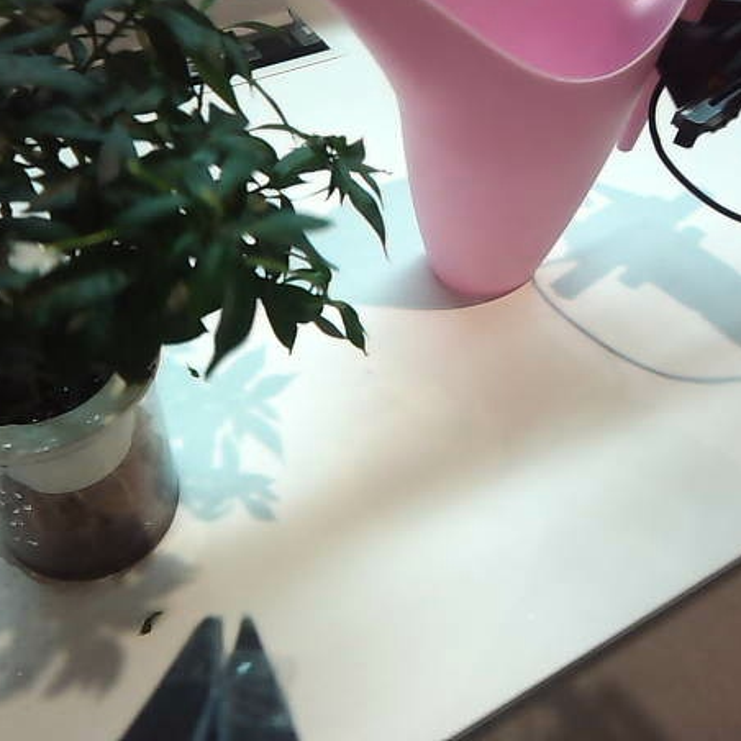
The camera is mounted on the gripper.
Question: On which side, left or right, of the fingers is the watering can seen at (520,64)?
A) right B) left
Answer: A

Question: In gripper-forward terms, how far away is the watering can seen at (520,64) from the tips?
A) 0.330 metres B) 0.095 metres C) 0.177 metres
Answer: A

